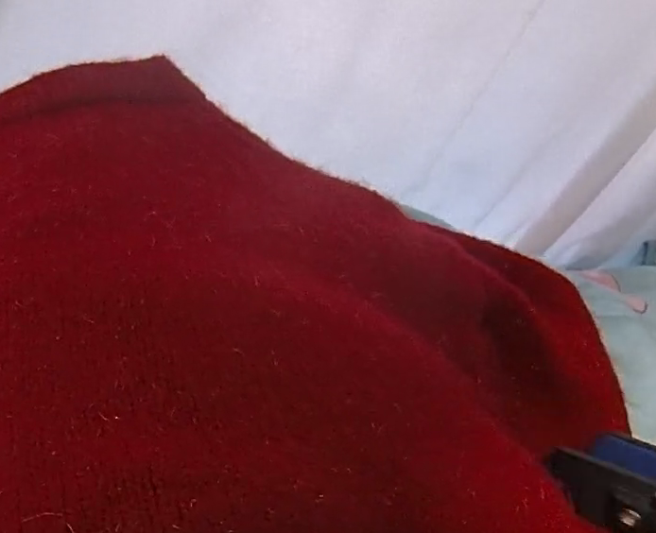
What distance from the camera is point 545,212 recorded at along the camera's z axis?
635 millimetres

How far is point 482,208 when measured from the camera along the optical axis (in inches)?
23.58

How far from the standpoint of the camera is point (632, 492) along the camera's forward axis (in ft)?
0.574

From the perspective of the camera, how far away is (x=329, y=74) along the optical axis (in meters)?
0.428

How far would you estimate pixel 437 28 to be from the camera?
43.8 centimetres

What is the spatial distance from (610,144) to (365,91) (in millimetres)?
271

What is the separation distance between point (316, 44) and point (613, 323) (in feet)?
1.015

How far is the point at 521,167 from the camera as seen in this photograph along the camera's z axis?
22.96 inches

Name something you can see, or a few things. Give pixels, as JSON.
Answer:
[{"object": "dark red knitted garment", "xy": [205, 405]}]

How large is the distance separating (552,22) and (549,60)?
3.6 cm

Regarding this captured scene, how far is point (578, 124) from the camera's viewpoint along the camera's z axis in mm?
567

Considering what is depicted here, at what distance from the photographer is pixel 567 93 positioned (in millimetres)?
536

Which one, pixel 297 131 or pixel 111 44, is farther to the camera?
pixel 297 131

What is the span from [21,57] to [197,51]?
0.095 metres

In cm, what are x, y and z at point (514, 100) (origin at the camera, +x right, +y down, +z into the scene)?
(14.7, -13.0, 52.3)

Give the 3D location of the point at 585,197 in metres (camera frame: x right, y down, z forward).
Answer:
(0.245, -0.072, 0.636)
